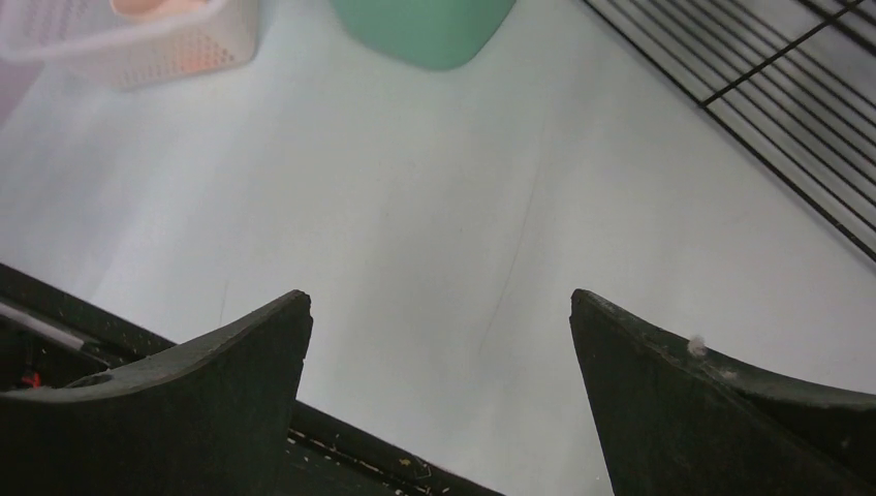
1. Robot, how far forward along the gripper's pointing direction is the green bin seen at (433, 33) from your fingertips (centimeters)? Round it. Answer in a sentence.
In the pointing direction, the distance still to close between the jaws and the green bin seen at (433, 33) is 34 cm.
